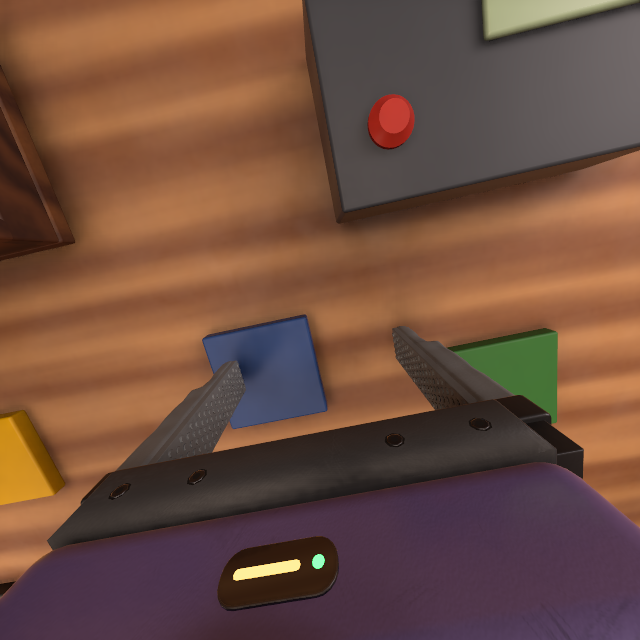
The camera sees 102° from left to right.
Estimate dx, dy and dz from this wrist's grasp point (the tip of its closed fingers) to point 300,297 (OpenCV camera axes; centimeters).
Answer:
(-1.3, -4.5, 1.2)

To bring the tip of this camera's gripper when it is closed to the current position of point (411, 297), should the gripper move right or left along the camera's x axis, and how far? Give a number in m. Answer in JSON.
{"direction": "right", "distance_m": 0.072}

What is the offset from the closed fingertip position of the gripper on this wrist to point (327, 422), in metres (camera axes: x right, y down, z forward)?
(0.009, 0.060, 0.038)

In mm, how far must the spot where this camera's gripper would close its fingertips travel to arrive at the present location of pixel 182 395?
122

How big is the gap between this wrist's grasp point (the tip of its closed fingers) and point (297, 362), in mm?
19

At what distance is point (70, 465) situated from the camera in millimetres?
231

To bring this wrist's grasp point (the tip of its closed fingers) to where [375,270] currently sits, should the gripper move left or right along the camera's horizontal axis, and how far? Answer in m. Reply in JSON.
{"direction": "right", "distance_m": 0.043}

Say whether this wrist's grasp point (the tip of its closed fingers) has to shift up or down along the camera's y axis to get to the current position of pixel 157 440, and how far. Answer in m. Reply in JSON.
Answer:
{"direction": "down", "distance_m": 0.020}

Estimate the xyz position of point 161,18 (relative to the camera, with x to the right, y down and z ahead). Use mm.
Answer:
(-95, -181, 155)

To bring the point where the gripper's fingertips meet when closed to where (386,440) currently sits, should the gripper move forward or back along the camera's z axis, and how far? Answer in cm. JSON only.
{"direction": "back", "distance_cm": 12.0}

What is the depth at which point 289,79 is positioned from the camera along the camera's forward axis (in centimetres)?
16.2

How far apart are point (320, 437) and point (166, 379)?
0.625ft

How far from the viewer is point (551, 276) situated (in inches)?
7.59

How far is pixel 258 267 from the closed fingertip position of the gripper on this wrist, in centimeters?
8.0

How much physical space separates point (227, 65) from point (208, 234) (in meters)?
0.103

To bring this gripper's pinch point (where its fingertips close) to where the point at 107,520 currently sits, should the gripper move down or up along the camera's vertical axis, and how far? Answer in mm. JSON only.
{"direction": "down", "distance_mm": 17}

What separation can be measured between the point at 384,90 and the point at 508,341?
18.1 cm

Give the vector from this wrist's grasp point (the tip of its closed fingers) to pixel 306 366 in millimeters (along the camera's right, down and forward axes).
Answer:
(-8, 7, 13)

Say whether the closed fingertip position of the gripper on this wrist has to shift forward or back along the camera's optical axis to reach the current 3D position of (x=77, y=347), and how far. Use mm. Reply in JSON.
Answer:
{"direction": "forward", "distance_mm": 21}

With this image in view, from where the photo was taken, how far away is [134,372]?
0.210 meters
